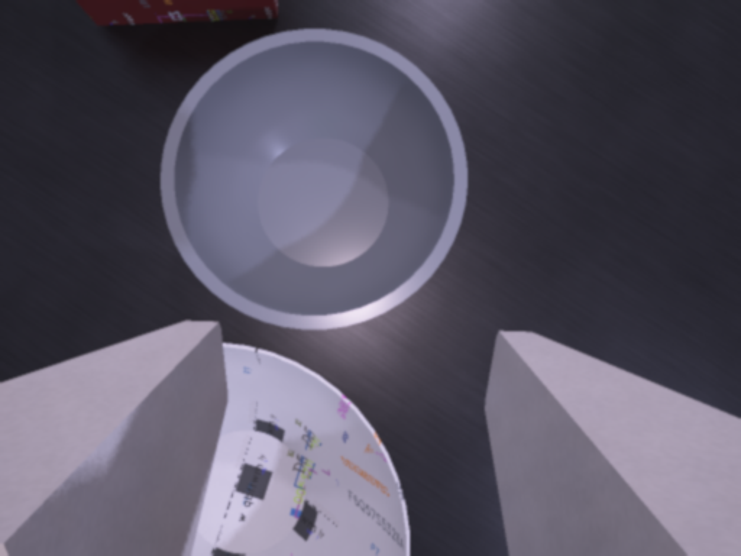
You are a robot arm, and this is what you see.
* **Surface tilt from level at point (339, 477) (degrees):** 53 deg
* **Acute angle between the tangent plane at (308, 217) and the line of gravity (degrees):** 90 deg
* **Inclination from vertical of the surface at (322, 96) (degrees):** 38 deg
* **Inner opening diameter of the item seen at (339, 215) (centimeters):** 10 cm
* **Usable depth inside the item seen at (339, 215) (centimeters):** 4 cm
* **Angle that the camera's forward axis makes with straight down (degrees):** 5 deg
